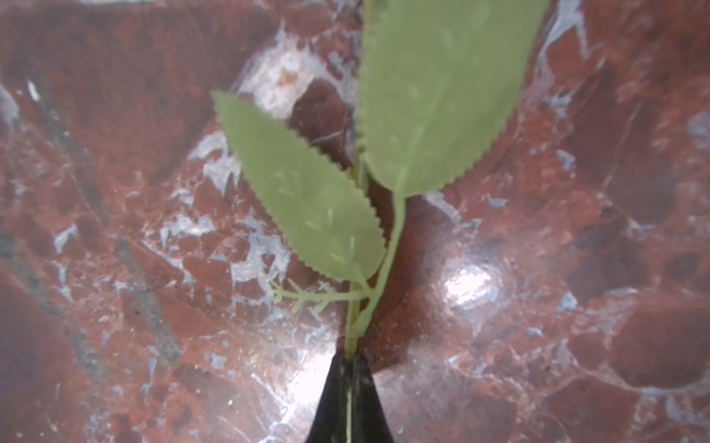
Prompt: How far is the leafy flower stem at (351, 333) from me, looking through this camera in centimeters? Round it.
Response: 9

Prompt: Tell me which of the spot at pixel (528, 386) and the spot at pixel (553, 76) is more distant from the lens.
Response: spot at pixel (528, 386)

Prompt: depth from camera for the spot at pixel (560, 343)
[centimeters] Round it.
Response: 9

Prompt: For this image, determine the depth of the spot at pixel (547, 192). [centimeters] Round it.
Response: 8

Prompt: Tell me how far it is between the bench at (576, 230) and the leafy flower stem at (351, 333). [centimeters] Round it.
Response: 8

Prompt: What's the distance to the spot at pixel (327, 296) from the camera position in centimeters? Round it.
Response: 9

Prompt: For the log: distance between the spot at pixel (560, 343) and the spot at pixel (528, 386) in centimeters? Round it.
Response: 2

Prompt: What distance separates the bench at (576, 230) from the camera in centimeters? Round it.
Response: 8

